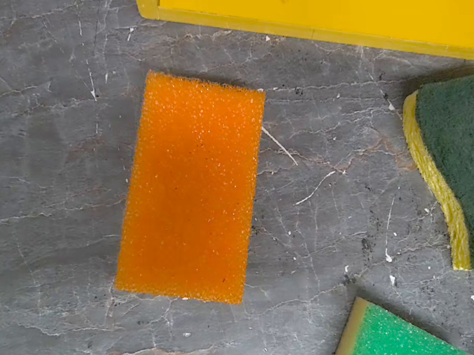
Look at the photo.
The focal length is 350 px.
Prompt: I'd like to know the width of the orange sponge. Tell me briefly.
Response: Best guess: 0.068 m.

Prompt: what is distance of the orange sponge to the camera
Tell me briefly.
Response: Close to 0.192 m.

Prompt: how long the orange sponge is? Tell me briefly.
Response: Estimated 0.113 m.

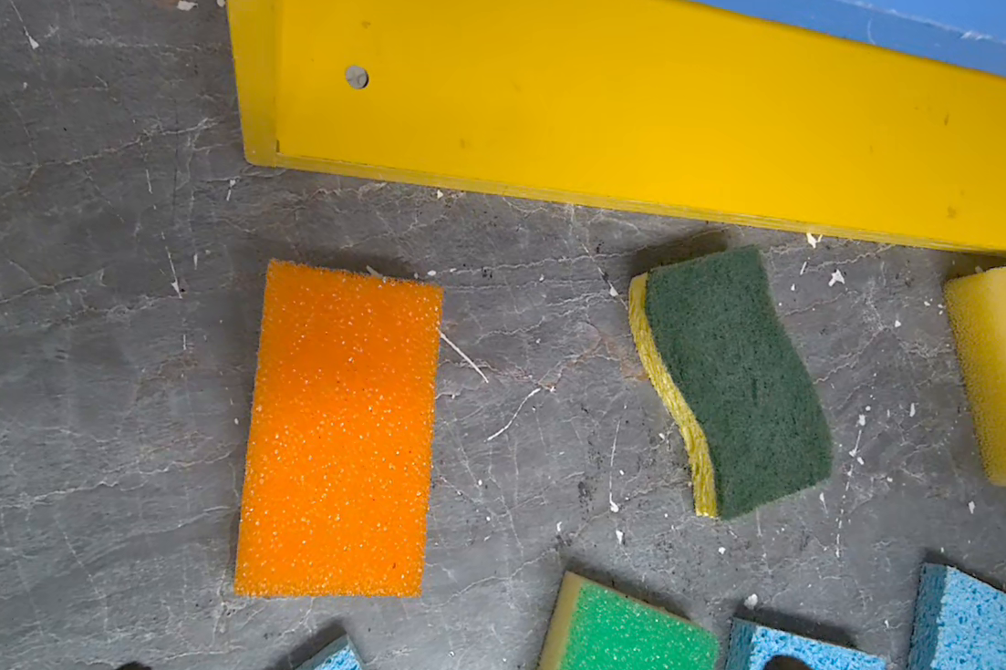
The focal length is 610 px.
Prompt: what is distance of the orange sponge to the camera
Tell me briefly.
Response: Close to 0.230 m.

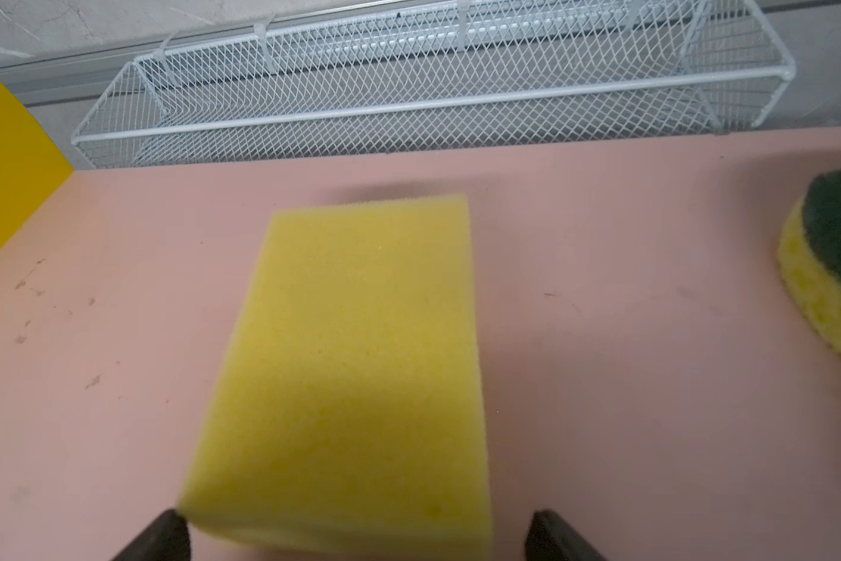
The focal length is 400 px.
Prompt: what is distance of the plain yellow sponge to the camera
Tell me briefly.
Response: Close to 0.099 m.

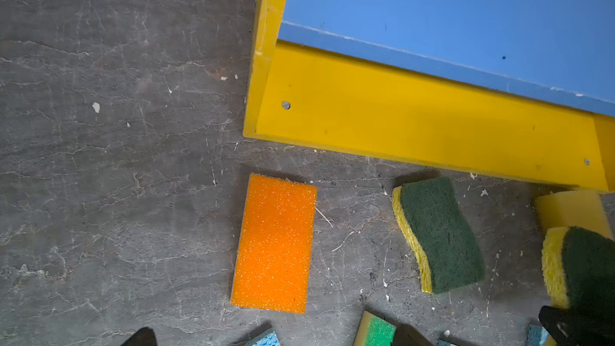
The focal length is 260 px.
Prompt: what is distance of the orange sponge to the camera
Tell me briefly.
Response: Close to 0.239 m.

